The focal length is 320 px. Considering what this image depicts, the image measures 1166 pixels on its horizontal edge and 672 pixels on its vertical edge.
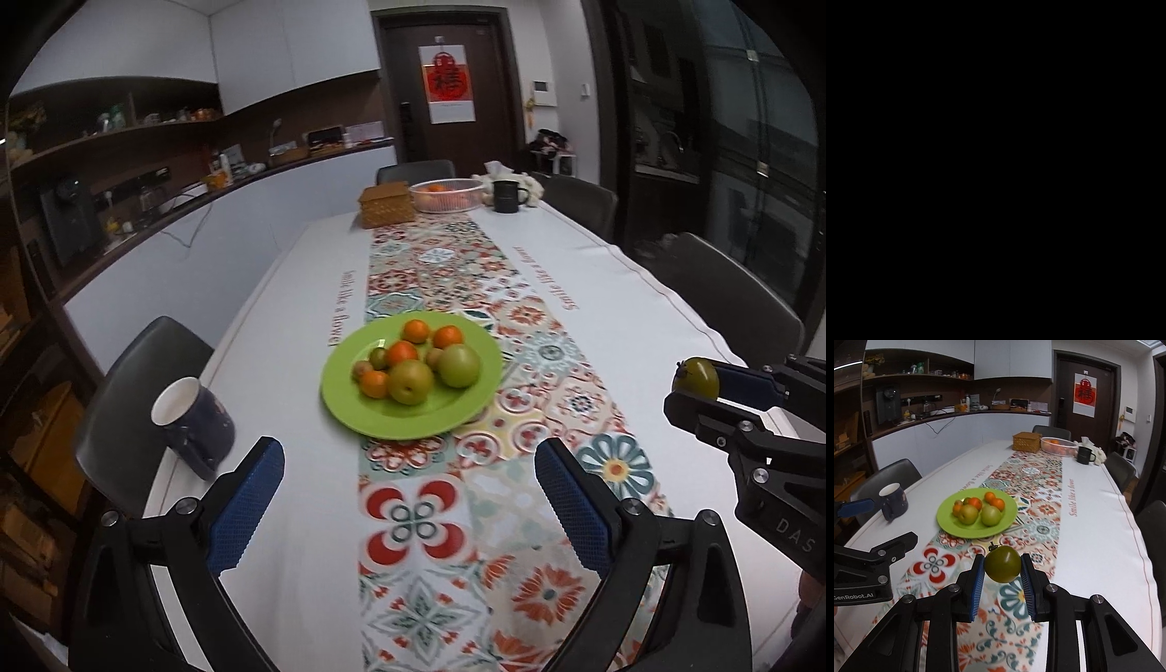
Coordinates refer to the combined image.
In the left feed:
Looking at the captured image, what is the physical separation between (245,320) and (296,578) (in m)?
0.520

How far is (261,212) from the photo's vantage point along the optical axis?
1.689m

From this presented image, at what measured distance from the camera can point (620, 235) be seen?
64.72 inches

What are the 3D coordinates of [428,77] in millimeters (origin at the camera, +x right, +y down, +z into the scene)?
(140, -1982, 1664)

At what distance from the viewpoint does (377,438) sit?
32.7cm

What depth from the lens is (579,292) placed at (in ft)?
1.603

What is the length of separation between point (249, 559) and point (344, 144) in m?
2.182

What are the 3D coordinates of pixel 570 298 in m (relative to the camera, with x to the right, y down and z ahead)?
(0.271, -0.090, 0.479)

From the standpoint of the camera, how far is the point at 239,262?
141.3 cm

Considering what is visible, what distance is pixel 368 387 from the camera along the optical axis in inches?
13.86

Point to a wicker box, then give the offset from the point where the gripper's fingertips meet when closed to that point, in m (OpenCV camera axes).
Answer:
(388, 205), offset (-0.064, -0.470, 0.743)

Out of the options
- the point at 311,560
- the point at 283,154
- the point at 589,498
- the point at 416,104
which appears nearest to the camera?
the point at 589,498

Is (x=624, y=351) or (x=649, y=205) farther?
(x=649, y=205)

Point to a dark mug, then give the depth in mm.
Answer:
(194,427), 281 mm

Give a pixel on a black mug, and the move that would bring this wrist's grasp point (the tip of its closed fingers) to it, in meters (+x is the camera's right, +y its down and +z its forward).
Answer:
[506,195], offset (0.294, -0.505, 0.718)

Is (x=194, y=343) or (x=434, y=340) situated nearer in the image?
(x=434, y=340)

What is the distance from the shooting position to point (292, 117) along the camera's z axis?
1.624 m

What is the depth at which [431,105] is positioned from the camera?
5.926 feet

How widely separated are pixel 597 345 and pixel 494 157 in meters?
2.301

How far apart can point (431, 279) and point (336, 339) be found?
0.217 meters
